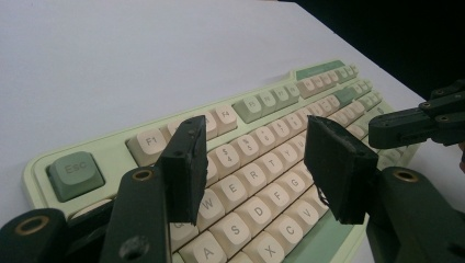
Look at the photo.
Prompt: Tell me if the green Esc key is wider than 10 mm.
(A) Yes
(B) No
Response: A

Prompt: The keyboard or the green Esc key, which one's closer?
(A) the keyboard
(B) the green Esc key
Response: B

